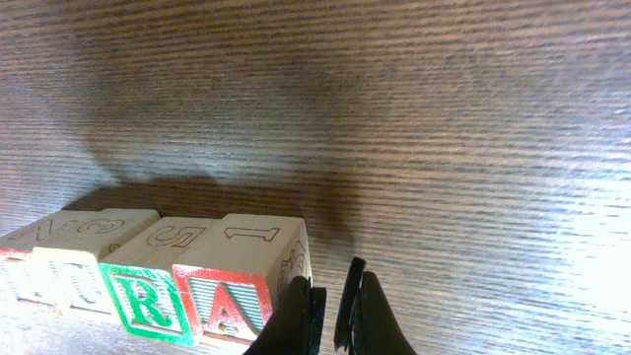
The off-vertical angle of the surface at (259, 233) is 2 degrees.
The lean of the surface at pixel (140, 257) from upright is 2 degrees.
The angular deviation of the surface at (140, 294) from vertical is 89 degrees.
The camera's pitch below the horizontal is 62 degrees.
